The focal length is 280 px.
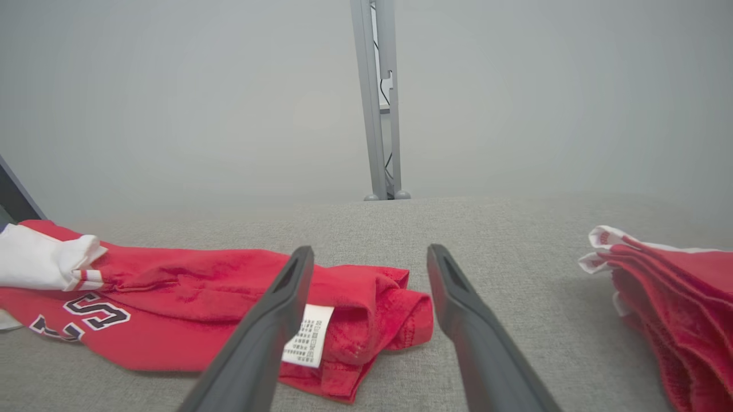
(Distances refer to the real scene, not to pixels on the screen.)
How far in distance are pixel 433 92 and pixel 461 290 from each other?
565mm

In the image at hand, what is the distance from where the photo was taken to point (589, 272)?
0.18 m

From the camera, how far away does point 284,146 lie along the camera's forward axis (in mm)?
634

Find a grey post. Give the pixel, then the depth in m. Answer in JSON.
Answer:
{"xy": [373, 103], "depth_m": 0.580}

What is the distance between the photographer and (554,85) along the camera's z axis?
0.52 m

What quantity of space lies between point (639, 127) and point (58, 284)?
0.88 m

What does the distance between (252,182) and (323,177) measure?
17.4cm

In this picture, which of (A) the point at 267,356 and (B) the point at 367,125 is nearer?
(A) the point at 267,356

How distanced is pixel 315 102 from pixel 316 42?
10.8 centimetres

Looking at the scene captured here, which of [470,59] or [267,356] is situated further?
[470,59]

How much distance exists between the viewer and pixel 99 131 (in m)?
0.64

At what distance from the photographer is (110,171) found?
0.70 m

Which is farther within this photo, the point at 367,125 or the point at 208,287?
the point at 367,125

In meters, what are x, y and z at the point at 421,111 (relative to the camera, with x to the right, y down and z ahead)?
(0.113, -0.241, 0.579)

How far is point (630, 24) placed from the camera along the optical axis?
18.00 inches

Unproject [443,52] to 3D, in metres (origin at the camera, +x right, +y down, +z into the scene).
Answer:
(0.144, -0.327, 0.521)

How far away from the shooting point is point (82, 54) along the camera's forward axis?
56.1cm

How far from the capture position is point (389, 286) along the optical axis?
0.563 feet
